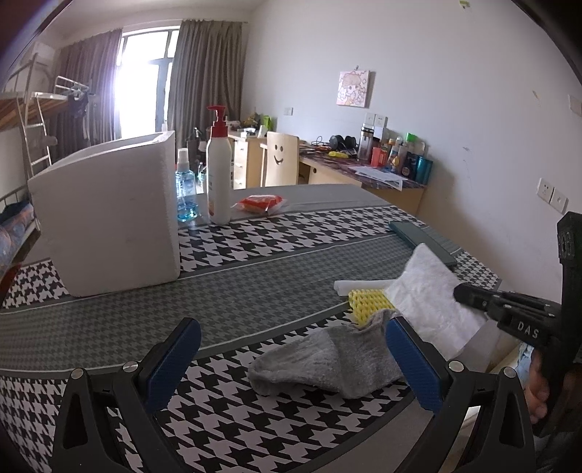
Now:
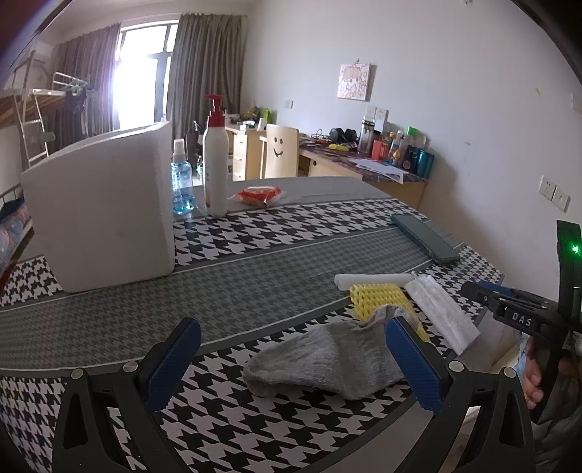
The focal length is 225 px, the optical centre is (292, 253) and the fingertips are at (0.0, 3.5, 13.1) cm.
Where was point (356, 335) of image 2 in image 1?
[354, 338]
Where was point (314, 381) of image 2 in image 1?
[314, 380]
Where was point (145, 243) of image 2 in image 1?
[152, 250]
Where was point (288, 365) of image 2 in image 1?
[290, 365]
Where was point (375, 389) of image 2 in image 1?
[373, 389]
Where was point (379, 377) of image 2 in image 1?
[376, 376]
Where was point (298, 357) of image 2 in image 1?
[299, 359]
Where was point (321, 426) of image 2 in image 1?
[322, 423]
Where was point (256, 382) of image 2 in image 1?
[260, 382]
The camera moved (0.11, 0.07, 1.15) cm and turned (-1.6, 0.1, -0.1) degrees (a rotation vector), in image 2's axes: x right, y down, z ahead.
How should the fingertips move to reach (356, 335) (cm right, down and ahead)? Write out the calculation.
Same point in image 1: (354, 338)
Lens distortion: small
Without the rotation = (354, 338) rotated by (1.6, -0.1, 0.1) degrees = (353, 331)
Shift in y = 331 - 335 = -4 px, too small to triangulate
Depth ≈ 18.4 cm
Right of the camera ≈ 5.6 cm
Down from the camera ≈ 7.3 cm
From the fingertips = (right, down, depth) - fingertips = (5.6, 7.3, 18.4) - (0.0, 3.5, 13.1) = (5.6, 3.8, 5.3) cm
Between the fingers? no
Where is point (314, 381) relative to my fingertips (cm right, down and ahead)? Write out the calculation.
Same point in image 1: (314, 380)
Lens distortion: too large to triangulate
Depth ≈ 12.7 cm
Right of the camera ≈ 1.4 cm
Down from the camera ≈ 8.2 cm
From the fingertips = (right, down, depth) - fingertips = (1.4, 8.2, 12.7) - (0.0, 3.5, 13.1) = (1.4, 4.7, -0.4) cm
Between the fingers? no
